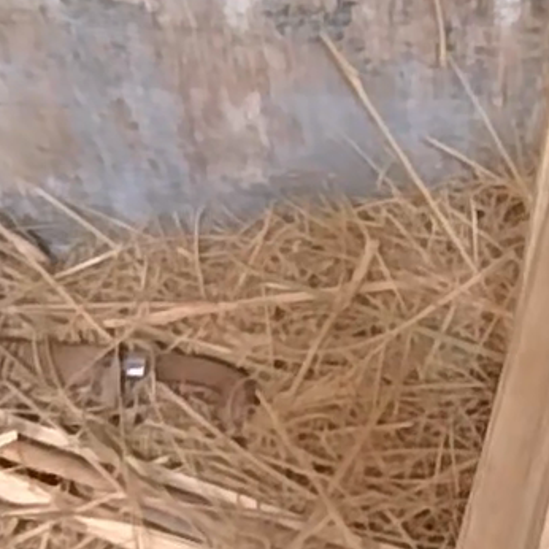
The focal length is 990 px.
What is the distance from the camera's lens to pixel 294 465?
0.97 metres

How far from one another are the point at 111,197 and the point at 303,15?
357mm

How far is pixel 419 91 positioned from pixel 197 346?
0.35m

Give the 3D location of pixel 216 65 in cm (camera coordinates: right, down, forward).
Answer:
(-5.5, -20.0, 93.5)

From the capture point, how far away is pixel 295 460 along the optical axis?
38.05 inches

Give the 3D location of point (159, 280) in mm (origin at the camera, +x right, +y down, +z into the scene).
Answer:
(-127, 5, 1107)

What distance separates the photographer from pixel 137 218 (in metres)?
1.13

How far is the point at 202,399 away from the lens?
3.350 ft

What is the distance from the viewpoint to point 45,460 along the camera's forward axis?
3.238ft

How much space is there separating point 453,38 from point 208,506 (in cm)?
47.8

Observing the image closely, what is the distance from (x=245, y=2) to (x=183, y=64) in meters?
0.10

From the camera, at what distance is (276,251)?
1060mm

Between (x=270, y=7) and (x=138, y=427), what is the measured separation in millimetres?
436

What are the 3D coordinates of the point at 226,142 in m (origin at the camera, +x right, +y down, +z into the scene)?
(-0.050, -0.138, 1.017)

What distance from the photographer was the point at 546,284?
27.6cm

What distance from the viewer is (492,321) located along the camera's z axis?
930 millimetres

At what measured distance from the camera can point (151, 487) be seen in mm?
945

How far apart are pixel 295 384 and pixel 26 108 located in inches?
15.68
